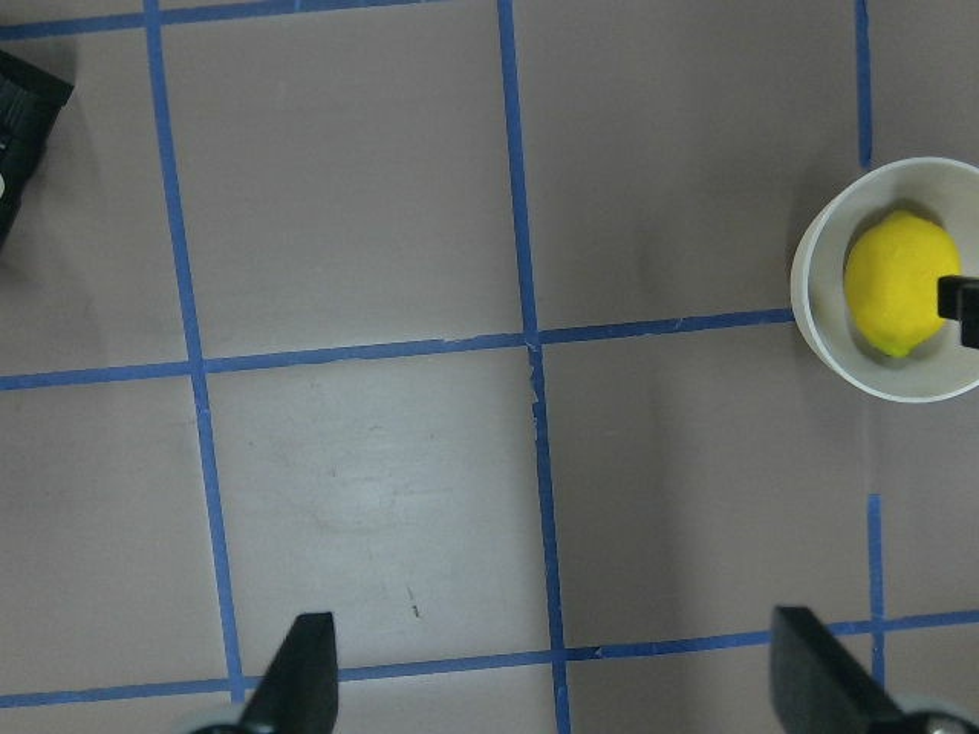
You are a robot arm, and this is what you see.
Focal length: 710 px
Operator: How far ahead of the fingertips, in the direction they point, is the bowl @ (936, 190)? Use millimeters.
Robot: Looks like 314 mm.
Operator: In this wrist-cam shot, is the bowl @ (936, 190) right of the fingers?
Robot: yes
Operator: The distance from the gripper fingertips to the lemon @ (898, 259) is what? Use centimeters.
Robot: My estimate: 39.7 cm.
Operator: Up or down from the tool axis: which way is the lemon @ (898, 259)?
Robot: You'd move up.
